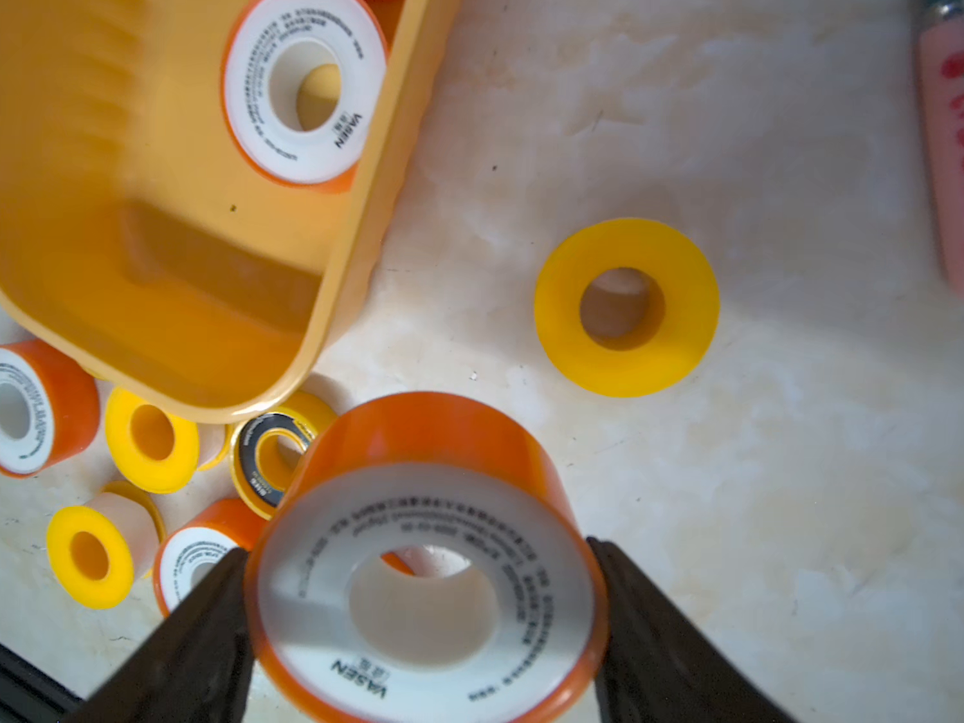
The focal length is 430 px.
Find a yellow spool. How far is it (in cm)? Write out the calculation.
Position in the image: (633, 365)
Opposite edges: (627, 219), (627, 396)
Apparent size = 396 − 219 = 177 px
True size ≈ 5.7 cm
Depth = focal length × true size ÷ apparent size = 430 × 5.7 ÷ 177 = 13.8 cm
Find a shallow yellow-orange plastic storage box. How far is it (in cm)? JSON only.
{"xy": [191, 274], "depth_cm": 21.9}
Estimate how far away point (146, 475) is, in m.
0.217
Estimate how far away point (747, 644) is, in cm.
17.8
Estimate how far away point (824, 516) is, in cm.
16.4
